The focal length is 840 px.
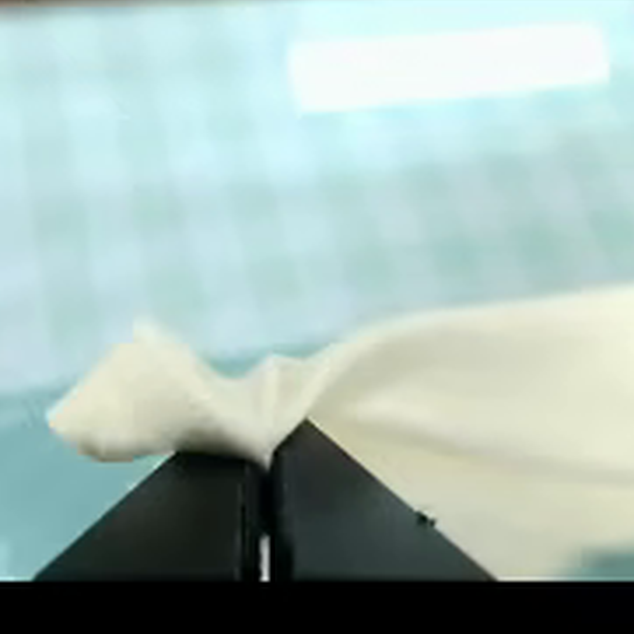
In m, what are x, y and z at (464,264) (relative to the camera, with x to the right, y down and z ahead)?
(0.120, -0.043, 0.692)

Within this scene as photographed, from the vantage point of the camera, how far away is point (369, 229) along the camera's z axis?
68.7 centimetres

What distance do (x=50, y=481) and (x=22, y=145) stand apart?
270 mm

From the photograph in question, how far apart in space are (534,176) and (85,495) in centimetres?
46.0

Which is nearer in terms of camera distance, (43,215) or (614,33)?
(43,215)

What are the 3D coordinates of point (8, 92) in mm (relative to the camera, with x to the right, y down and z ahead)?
(-251, -183, 671)

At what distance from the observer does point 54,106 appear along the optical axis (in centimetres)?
67.5

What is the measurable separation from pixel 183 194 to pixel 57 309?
0.139 metres

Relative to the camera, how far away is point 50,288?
0.607 meters

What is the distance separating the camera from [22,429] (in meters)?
0.567

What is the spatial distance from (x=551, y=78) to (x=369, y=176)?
0.223 meters

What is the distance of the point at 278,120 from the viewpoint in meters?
0.713

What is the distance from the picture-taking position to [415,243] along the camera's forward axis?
0.691m

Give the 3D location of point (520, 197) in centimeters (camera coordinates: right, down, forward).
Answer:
(17.4, -10.3, 73.2)

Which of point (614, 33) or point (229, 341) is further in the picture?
point (614, 33)

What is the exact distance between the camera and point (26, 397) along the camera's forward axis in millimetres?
576

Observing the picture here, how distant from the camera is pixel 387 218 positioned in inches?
27.36

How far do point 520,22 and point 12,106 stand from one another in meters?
0.481

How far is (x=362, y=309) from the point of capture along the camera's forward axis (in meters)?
0.655

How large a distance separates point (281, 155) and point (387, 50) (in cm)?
16.1
